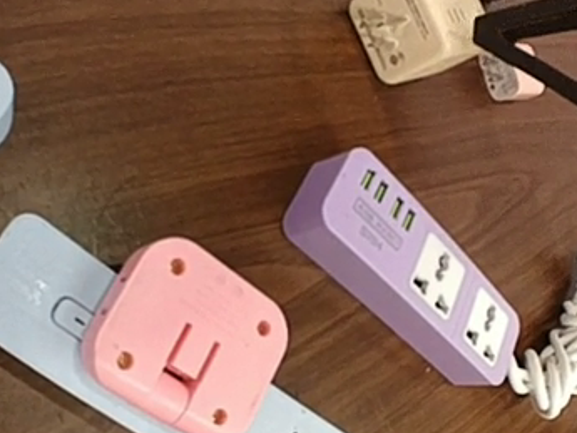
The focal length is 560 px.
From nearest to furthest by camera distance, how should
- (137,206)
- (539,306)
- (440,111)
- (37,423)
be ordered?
(37,423) < (137,206) < (440,111) < (539,306)

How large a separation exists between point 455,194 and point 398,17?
119 mm

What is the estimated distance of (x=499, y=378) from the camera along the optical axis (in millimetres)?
298

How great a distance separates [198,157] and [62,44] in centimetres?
7.9

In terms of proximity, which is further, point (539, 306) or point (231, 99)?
point (539, 306)

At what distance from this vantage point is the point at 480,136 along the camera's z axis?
15.07 inches

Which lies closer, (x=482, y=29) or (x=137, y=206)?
(x=137, y=206)

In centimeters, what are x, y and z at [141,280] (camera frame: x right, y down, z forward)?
(-4.7, 2.0, 17.5)

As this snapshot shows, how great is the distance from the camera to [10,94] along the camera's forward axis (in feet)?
0.56

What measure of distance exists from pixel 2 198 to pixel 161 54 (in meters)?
0.10

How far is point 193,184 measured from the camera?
0.804ft

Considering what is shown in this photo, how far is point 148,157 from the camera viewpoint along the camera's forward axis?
0.23 metres

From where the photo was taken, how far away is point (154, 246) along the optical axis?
0.18 meters

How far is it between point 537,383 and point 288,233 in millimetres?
196

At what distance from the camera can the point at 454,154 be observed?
0.36 m

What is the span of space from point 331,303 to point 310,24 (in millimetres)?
155

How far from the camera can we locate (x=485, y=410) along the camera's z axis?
33.5 cm

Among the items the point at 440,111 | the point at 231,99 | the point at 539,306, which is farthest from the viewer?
the point at 539,306

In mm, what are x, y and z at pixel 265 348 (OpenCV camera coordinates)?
(-8, 47, 198)

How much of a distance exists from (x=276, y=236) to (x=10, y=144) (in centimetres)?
12.7

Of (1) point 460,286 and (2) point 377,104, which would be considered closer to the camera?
(1) point 460,286

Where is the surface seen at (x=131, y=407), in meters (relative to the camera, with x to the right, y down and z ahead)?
(-0.054, 0.065, 0.181)

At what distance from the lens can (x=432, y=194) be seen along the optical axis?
1.110 feet
